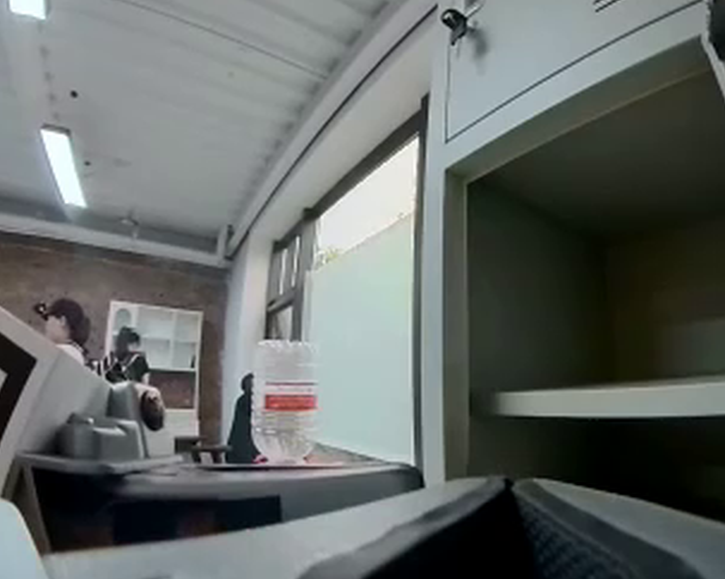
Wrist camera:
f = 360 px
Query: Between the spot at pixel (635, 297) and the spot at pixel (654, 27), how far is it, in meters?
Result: 0.467 meters
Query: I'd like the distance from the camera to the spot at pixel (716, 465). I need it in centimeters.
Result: 31.7 centimeters
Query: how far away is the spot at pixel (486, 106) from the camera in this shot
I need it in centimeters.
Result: 29.8 centimeters
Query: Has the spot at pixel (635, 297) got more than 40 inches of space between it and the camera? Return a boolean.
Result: False
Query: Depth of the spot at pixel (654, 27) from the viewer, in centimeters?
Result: 15.7 centimeters
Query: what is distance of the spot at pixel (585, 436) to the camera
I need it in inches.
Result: 17.1 inches
